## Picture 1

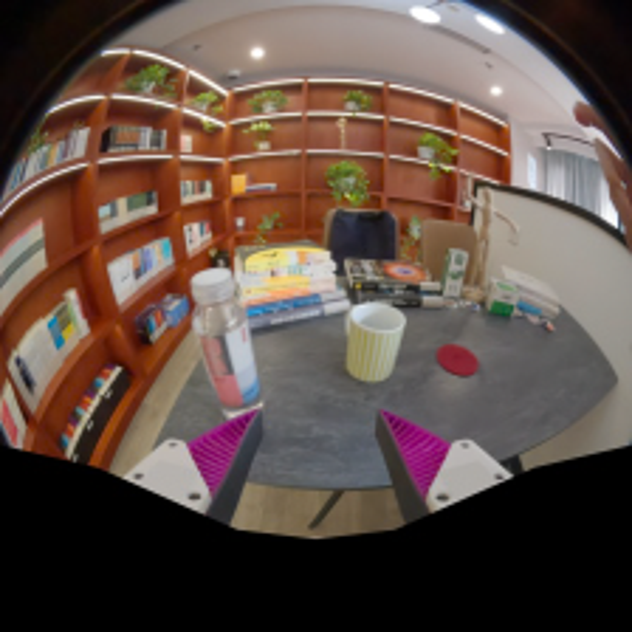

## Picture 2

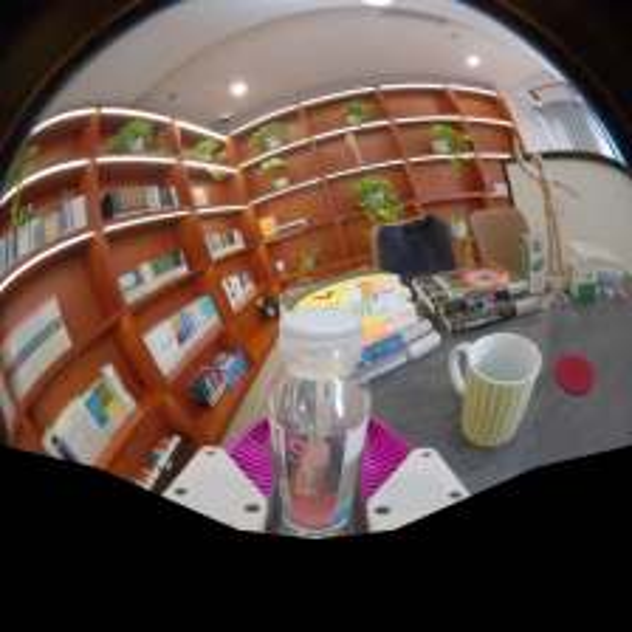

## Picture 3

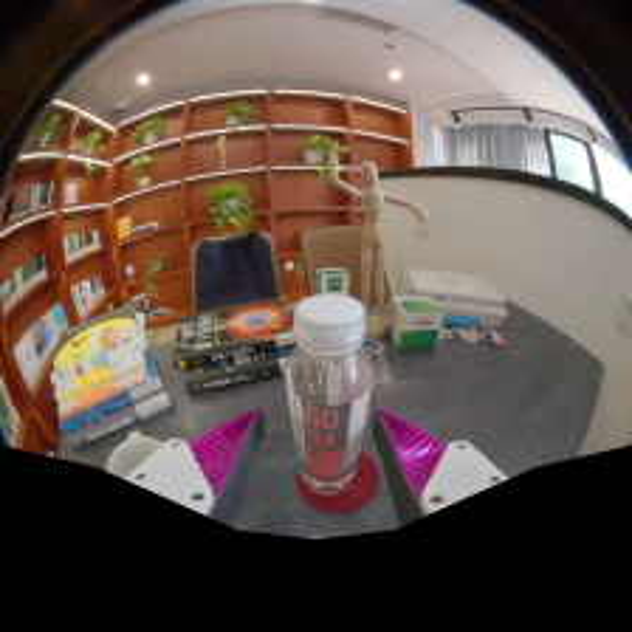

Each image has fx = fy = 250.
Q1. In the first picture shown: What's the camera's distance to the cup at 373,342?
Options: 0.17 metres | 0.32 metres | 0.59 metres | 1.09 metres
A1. 0.32 metres

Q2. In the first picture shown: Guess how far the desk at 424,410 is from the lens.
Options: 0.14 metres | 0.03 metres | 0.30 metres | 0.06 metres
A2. 0.30 metres

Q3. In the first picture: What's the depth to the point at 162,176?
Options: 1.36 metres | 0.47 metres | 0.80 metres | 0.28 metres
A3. 1.36 metres

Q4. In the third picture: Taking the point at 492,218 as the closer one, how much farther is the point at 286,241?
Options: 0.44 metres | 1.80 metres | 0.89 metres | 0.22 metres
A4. 1.80 metres

